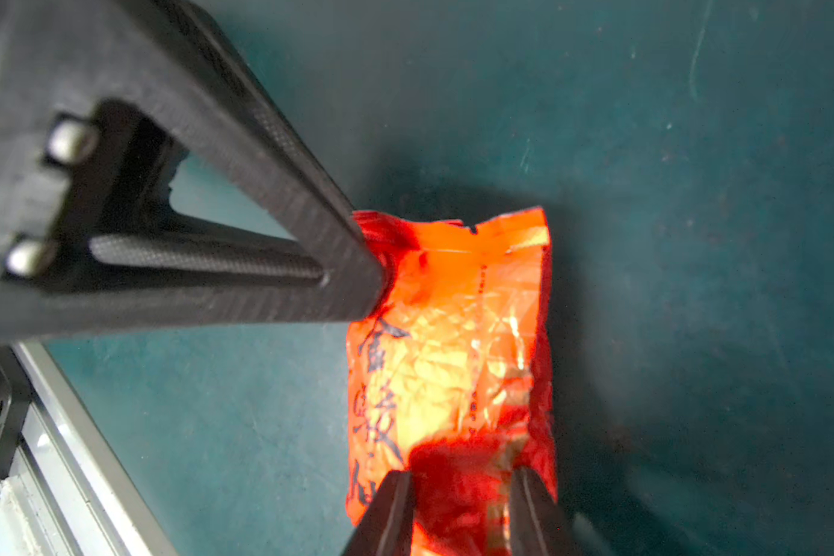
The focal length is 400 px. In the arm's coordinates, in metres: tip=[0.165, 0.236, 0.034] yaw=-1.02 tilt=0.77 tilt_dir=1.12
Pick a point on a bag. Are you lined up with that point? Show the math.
Bag: at (448, 355)
Going straight down, the gripper lands at: (448, 500)
Error right in the picture ~ 0.001 m
Error up in the picture ~ 0.031 m
Picture right, in the arm's axes = (cos(yaw), sin(yaw)) = (cos(-1.02), sin(-1.02)) = (0.523, -0.852)
Picture up, in the arm's axes = (-sin(yaw), cos(yaw)) = (0.852, 0.523)
Move = error right * picture right + error up * picture up = 0.001 * (0.523, -0.852) + 0.031 * (0.852, 0.523) = (0.027, 0.015) m
Target = tip + move = (0.165, 0.236) + (0.027, 0.015) = (0.192, 0.251) m
Length of the move = sqrt(0.027**2 + 0.015**2) = 0.031 m
Lined up (within 0.02 m)? 0.031 >= 0.02, so no
